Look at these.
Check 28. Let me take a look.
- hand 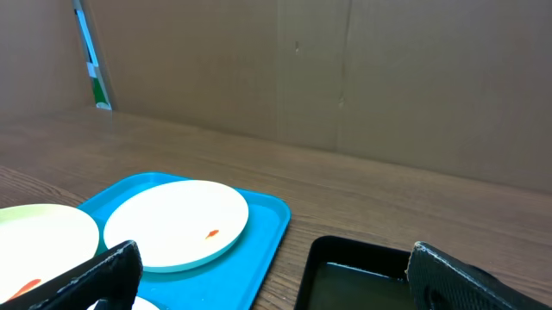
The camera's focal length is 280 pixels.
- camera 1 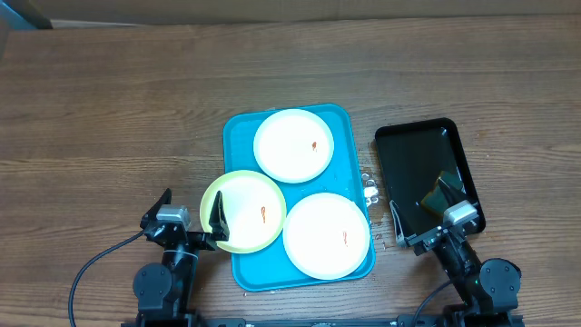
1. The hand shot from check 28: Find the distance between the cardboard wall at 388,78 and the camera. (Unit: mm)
About 538 mm.
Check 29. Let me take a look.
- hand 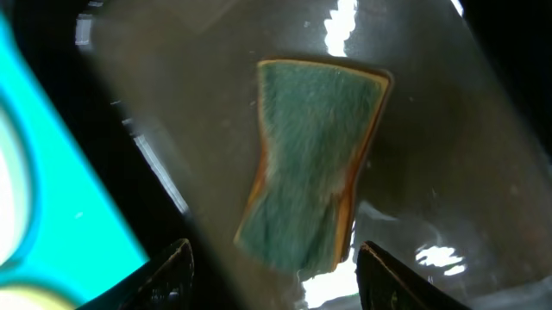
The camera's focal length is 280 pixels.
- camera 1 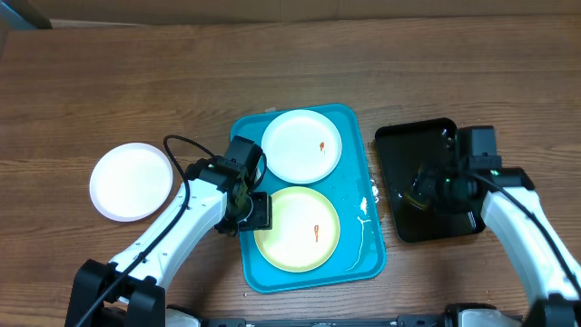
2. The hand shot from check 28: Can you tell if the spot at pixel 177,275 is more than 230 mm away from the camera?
Yes.
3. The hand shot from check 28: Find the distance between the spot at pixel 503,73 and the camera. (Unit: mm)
About 459 mm.
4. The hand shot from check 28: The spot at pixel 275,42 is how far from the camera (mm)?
About 604 mm.
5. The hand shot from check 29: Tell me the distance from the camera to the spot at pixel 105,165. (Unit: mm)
About 147 mm.
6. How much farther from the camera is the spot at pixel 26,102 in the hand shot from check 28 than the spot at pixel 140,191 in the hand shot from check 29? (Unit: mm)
683 mm.
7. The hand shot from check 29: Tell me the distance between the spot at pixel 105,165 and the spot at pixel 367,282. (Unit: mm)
About 137 mm.
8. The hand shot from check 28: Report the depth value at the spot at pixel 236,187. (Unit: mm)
About 498 mm.
